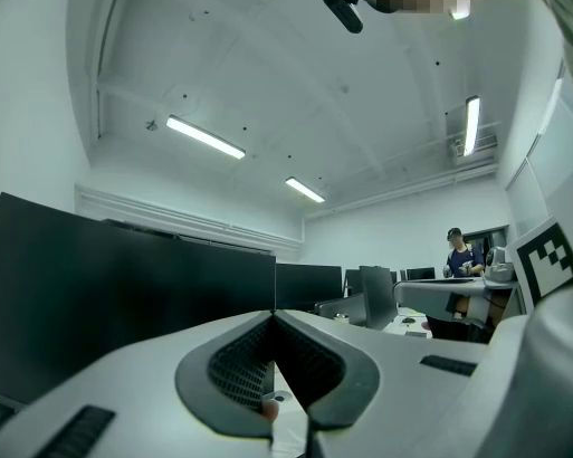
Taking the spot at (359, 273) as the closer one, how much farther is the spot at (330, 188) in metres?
2.60
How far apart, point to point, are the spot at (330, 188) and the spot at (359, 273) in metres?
3.04
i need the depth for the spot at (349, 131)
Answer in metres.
2.44
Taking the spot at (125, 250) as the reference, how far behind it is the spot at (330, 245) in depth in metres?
4.23
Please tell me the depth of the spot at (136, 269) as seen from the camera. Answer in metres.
0.19
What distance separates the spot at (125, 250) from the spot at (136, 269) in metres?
0.03
